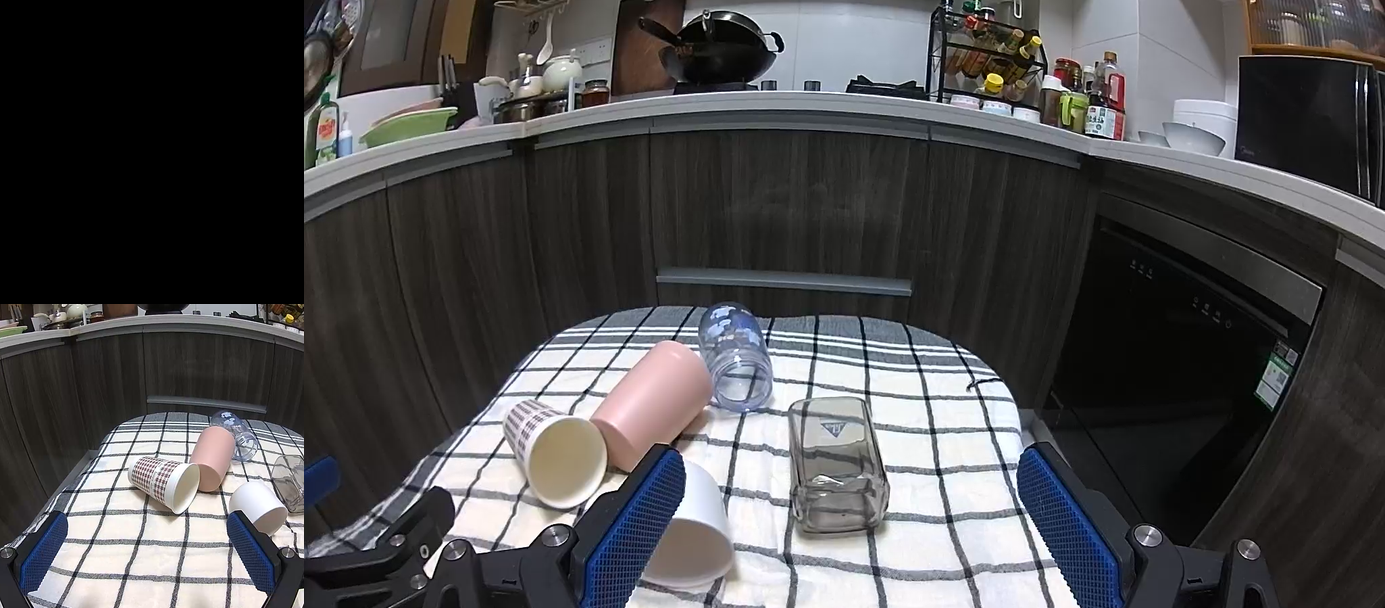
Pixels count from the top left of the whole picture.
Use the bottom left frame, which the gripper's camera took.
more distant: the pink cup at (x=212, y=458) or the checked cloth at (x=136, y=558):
pink cup
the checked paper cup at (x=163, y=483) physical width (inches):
2.4
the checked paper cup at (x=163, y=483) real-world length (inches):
4.0
